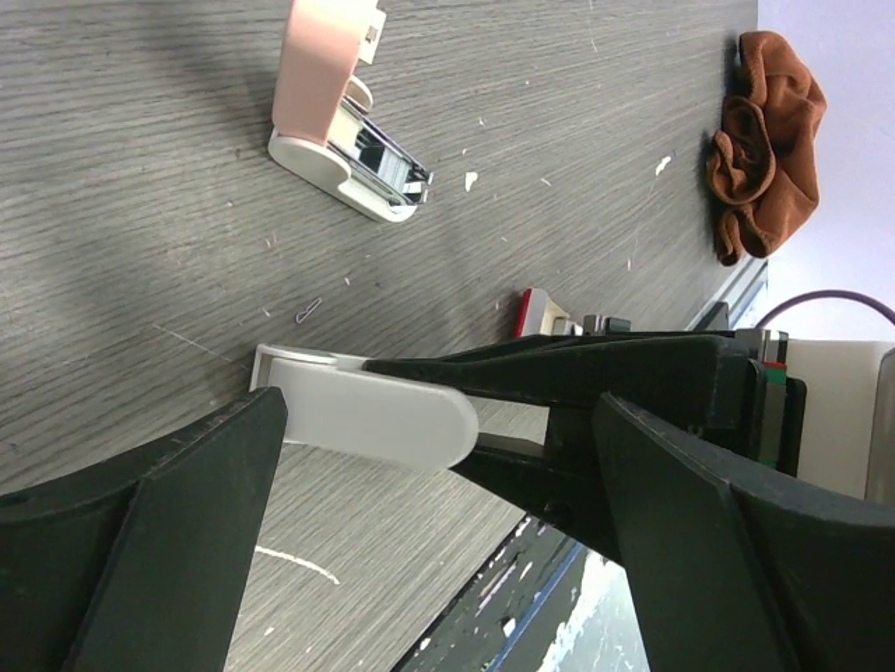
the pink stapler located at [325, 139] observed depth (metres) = 0.153
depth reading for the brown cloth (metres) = 0.481
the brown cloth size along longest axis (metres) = 0.198
